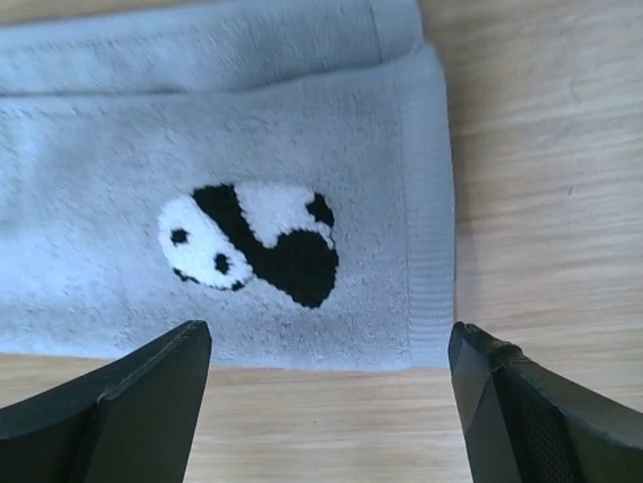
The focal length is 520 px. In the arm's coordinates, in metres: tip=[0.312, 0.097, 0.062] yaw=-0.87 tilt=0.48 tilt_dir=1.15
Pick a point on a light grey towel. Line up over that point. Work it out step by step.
Light grey towel: at (283, 35)
Where the gripper would land: (352, 275)
Gap right in the image ≈ -0.025 m
Gap up in the image ≈ 0.077 m
Image right, in the arm's axes = (cos(yaw), sin(yaw)) = (cos(-0.87), sin(-0.87)) = (0.645, -0.764)
Image up, in the arm's axes = (-sin(yaw), cos(yaw)) = (0.764, 0.645)
Move = gap right × image right + gap up × image up = -0.025 × (0.645, -0.764) + 0.077 × (0.764, 0.645) = (0.043, 0.069) m
Goal = tip + move = (0.312, 0.097) + (0.043, 0.069) = (0.355, 0.166) m
Distance to move = √(0.043² + 0.069²) = 0.081 m
Lined up to begin with (within 0.02 m)? 0.081 ≥ 0.02, so no
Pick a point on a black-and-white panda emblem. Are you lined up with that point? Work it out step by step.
Black-and-white panda emblem: at (226, 236)
Where the gripper would land: (352, 275)
Gap right in the image ≈ -0.046 m
Gap up in the image ≈ 0.011 m
Image right, in the arm's axes = (cos(yaw), sin(yaw)) = (cos(-0.87), sin(-0.87)) = (0.645, -0.764)
Image up, in the arm's axes = (-sin(yaw), cos(yaw)) = (0.764, 0.645)
Move = gap right × image right + gap up × image up = -0.046 × (0.645, -0.764) + 0.011 × (0.764, 0.645) = (-0.021, 0.042) m
Goal = tip + move = (0.312, 0.097) + (-0.021, 0.042) = (0.291, 0.139) m
Distance to move = √((-0.021)² + 0.042²) = 0.047 m
Lined up (within 0.02 m)? 0.047 ≥ 0.02, so no
